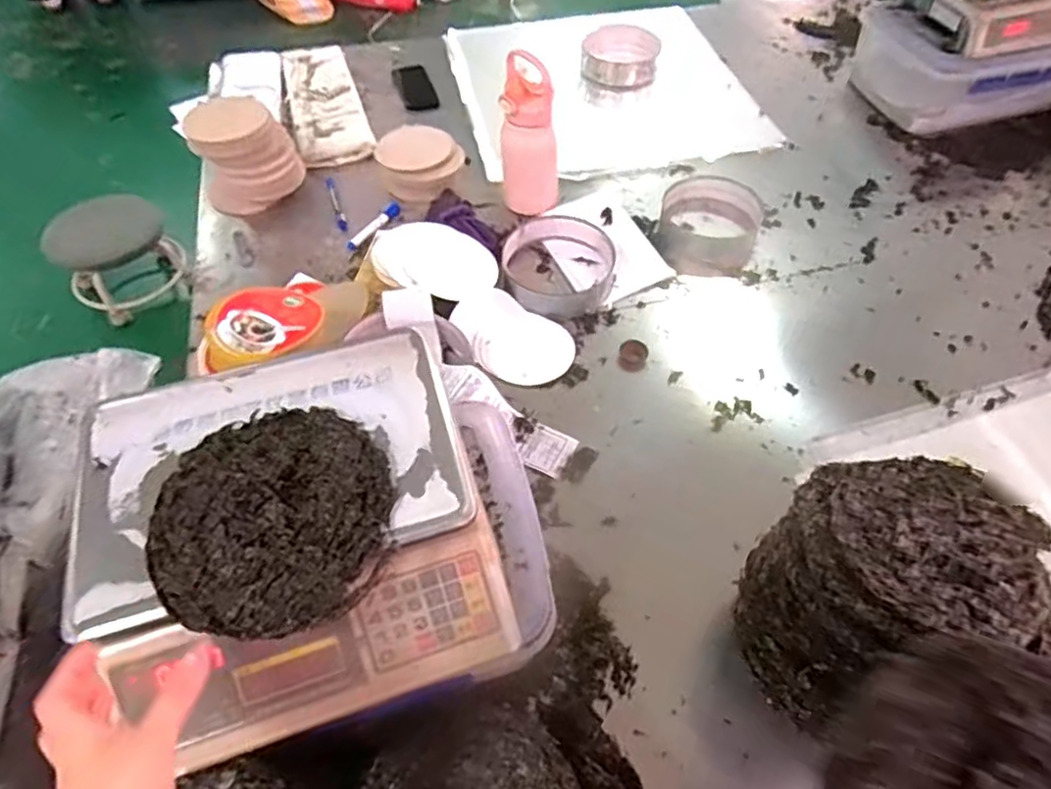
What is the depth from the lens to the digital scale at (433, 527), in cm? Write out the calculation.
Edge pixels: (61, 621), (478, 486)
Physical size across the line of sight ≈ 38.0 cm
Size in pixels = √((478 − 61)² + (621 − 486)²) = 438 px
Focal length ≈ 670 px
Depth = focal length × physical size / size in pixels = 670 × 38.0 / 438 = 58.1 cm
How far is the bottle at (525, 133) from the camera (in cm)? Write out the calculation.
Edge pixels: (522, 49), (533, 216)
Physical size across the line of sight ≈ 28.5 cm
Size in pixels = √((533 − 522)² + (216 − 49)²) = 167 px
Depth = focal length × physical size / size in pixels = 670 × 28.5 / 167 = 114.3 cm
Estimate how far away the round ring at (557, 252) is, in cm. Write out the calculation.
Edge pixels: (500, 264), (615, 264)
Physical size across the line of sight ≈ 19.0 cm
Size in pixels = 615 − 500 = 115 px
Depth = focal length × physical size / size in pixels = 670 × 19.0 / 115 = 110.7 cm
